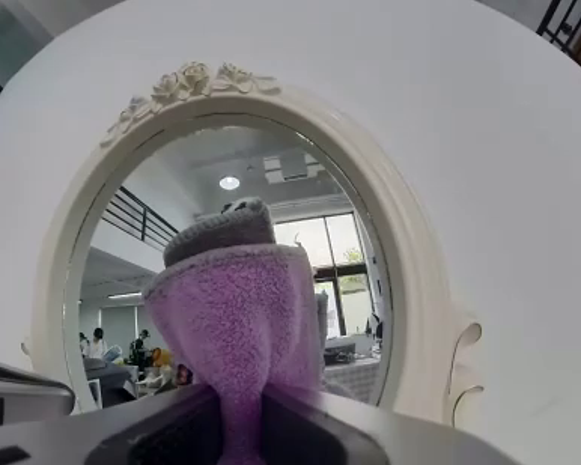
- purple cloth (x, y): (x=234, y=327)
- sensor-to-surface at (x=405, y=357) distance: 17.8 cm
